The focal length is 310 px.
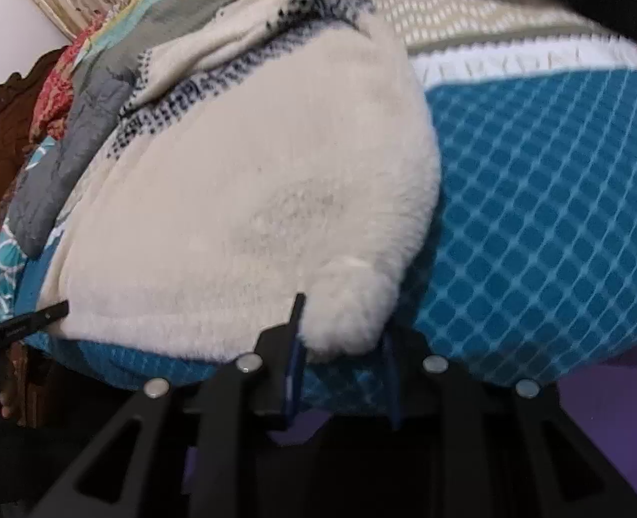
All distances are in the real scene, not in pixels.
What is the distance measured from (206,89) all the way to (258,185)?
0.214 metres

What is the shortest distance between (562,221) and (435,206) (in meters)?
0.058

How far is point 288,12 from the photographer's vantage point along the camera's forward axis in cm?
25.3

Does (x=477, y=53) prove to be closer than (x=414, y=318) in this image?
No

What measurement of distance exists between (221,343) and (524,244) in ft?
0.454

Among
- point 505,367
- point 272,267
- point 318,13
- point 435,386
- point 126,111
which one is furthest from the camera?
point 126,111

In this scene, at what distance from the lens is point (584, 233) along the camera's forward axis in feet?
0.293

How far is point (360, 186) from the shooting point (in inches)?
5.00

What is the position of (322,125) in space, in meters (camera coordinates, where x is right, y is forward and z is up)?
(0.002, 0.161, 0.075)

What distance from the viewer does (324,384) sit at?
0.389ft

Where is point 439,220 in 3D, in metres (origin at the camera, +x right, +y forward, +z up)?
(0.052, 0.126, 0.017)

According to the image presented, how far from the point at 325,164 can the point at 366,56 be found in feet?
0.316

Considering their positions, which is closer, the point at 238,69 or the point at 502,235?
the point at 502,235

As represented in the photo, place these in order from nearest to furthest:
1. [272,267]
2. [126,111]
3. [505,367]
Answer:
[505,367] < [272,267] < [126,111]

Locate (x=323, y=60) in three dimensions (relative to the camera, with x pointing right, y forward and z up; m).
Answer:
(0.001, 0.196, 0.148)

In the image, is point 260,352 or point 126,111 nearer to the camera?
point 260,352

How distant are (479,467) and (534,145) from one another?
0.451 feet

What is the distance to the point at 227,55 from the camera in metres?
0.292

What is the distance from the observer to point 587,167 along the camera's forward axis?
0.311 ft

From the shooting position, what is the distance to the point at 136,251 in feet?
0.691

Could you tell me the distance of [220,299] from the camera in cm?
14.9

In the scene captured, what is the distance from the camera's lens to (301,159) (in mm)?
158

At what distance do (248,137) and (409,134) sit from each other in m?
0.118
